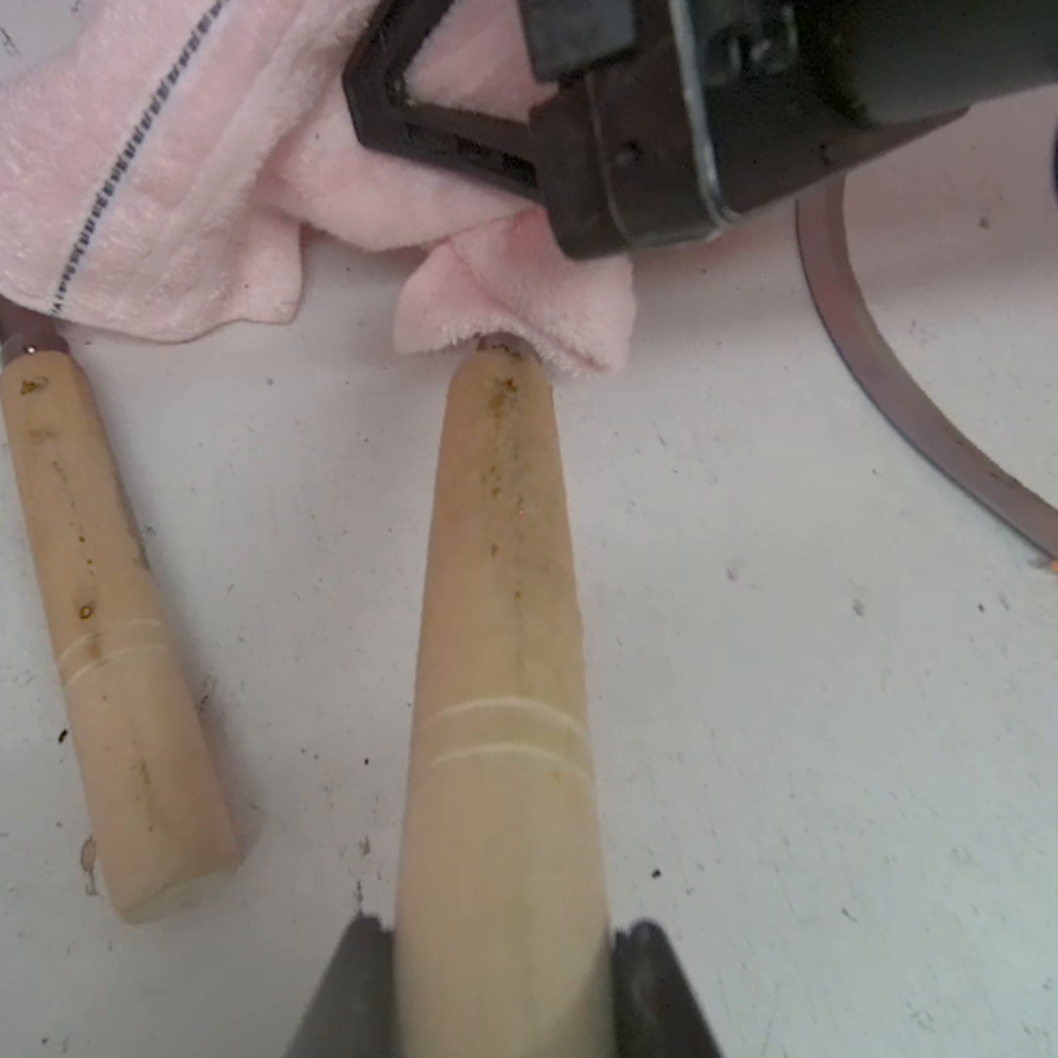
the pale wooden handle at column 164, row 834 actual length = 13 cm
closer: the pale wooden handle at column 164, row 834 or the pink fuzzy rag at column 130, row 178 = The pale wooden handle
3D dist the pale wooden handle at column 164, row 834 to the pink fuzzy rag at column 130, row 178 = 13 cm
